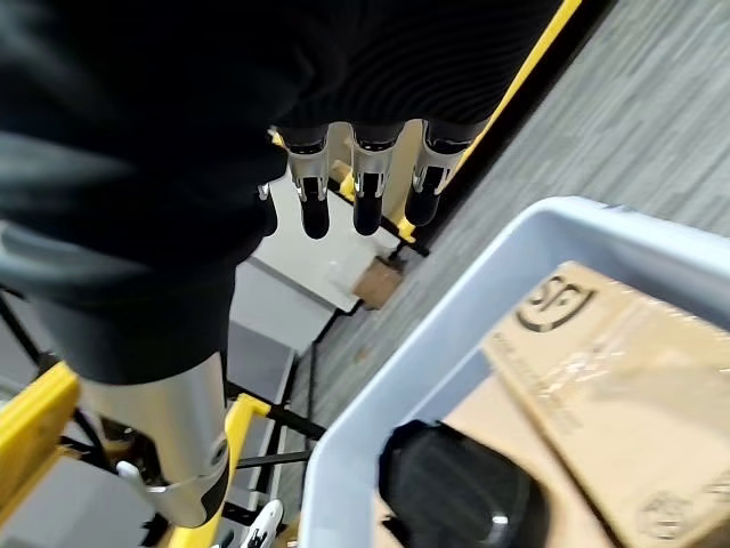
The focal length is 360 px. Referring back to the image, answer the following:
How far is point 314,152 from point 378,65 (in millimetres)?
76

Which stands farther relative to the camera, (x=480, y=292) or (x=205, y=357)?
(x=480, y=292)

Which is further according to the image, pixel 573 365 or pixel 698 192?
pixel 698 192

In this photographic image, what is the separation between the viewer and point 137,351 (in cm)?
6.3

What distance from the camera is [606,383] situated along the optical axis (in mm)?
230

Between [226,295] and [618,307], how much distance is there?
0.897ft

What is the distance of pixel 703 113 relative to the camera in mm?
677

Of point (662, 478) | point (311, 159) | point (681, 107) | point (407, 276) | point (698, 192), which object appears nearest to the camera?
point (311, 159)

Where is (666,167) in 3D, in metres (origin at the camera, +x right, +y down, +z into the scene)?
(0.619, -0.243, 0.697)

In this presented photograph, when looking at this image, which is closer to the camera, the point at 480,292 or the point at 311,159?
the point at 311,159

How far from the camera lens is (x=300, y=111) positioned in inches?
3.12

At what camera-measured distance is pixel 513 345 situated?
12.39 inches

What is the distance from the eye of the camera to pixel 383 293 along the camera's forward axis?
1452mm

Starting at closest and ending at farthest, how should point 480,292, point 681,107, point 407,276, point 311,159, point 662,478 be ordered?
1. point 311,159
2. point 662,478
3. point 480,292
4. point 681,107
5. point 407,276

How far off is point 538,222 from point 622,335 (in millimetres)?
128

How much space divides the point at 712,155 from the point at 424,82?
86.3 centimetres

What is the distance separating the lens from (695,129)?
67.9 centimetres

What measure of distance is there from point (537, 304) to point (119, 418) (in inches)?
12.67

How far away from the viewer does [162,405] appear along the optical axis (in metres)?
0.073

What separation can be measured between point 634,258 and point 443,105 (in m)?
0.220

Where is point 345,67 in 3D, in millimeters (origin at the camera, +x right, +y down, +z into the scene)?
(-1, -40, 64)

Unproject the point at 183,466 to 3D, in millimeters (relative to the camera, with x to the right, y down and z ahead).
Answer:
(-40, 42, 87)

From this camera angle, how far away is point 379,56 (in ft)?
0.220
